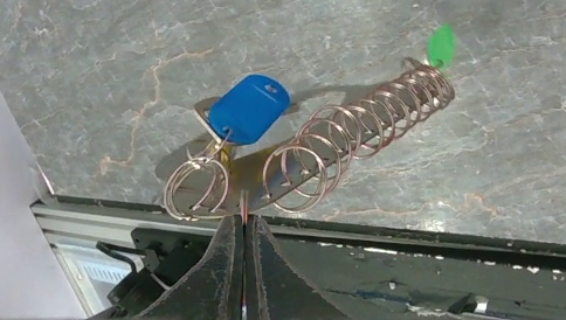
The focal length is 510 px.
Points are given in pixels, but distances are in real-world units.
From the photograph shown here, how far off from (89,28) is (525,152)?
0.419m

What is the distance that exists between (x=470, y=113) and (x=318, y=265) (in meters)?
0.229

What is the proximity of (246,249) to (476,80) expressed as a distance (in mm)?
301

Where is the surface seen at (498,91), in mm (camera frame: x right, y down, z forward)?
(152, -48, 366)

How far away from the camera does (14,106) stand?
635 mm

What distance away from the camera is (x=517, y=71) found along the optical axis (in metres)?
0.354

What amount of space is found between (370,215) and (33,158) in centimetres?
52.3

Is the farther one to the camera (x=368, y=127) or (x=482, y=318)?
(x=482, y=318)

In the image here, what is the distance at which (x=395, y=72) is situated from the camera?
1.286 ft

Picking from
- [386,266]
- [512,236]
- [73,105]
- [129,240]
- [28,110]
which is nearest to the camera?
[512,236]

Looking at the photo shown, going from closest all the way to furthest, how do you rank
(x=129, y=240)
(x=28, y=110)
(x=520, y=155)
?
(x=520, y=155), (x=28, y=110), (x=129, y=240)

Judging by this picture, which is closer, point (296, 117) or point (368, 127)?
point (368, 127)

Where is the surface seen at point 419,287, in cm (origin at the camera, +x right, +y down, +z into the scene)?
(12.9, 12.2, 48.5)

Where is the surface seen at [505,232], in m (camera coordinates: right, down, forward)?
(0.181, 0.060, 0.420)

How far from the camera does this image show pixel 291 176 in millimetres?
171

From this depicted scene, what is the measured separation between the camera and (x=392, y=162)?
1.421 feet

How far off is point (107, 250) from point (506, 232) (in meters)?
0.518

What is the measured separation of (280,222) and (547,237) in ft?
0.815

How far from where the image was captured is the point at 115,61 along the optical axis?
516 millimetres

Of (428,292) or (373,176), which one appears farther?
(428,292)

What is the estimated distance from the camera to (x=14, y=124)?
722 millimetres

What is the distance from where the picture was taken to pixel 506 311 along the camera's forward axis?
45.5 centimetres

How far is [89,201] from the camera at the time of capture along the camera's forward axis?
0.674 m
